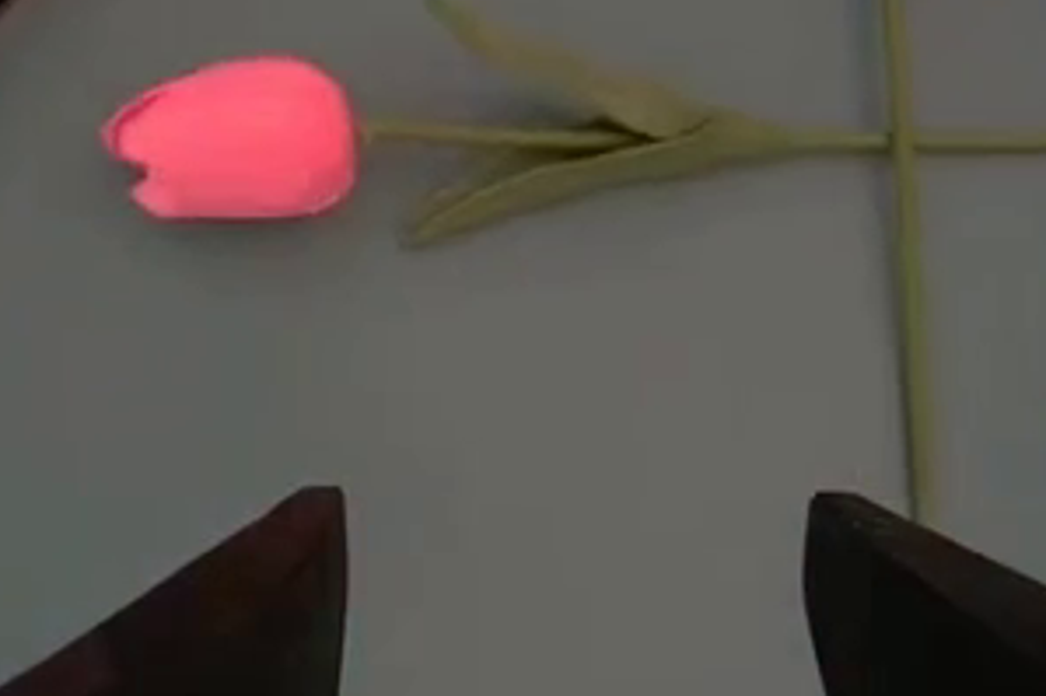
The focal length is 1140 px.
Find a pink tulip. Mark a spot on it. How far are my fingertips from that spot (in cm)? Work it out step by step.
Where the fingertips would meet: at (591, 551), depth: about 11.0 cm
Pink tulip: at (239, 145), depth: about 23.0 cm
Forward = object depth - fingertip depth = 23.0 - 11.0 = 12.0 cm
Right of the fingertips: about -6.0 cm
Down from the fingertips: about -6.1 cm
Distance = sqrt(forward^2 + right^2 + down^2) = sqrt(12.0^2 + (-6.0)^2 + (-6.1)^2) = 14.7 cm
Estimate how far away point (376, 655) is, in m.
0.251
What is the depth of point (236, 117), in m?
0.227
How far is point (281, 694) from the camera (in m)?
0.081
